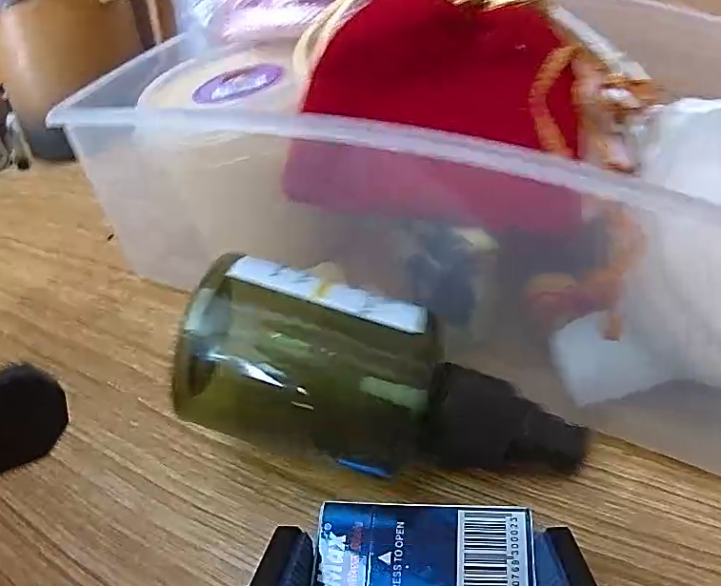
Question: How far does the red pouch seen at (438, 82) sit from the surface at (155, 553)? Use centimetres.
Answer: 14 centimetres.

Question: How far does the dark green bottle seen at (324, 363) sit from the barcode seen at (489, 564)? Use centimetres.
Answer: 5 centimetres.

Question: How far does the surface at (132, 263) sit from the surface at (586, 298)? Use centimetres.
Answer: 16 centimetres.

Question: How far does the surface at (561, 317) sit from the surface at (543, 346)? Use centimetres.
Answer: 1 centimetre.

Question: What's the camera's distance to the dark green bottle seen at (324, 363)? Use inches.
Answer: 5 inches.

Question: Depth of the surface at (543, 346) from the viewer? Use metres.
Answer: 0.13 metres.

